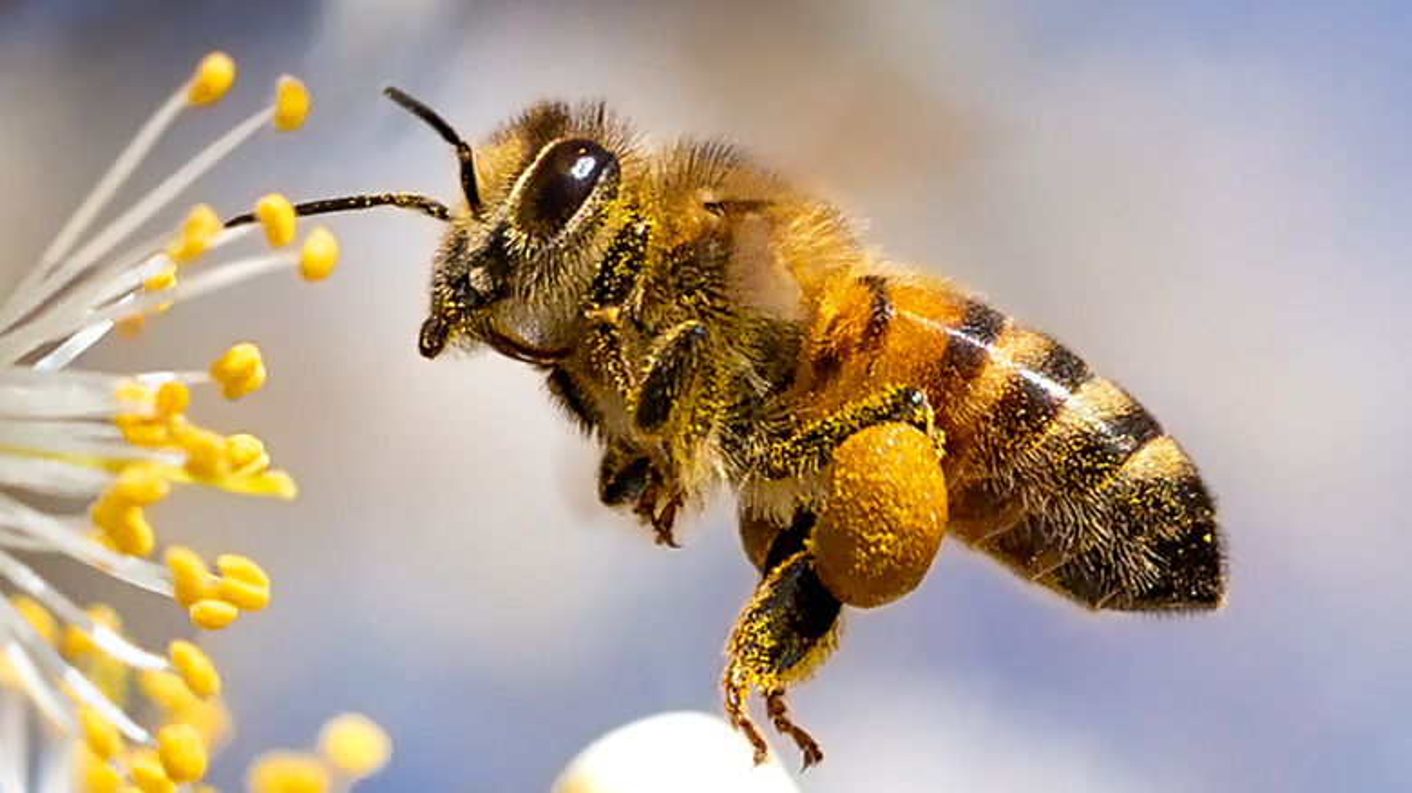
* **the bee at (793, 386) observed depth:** 5 cm
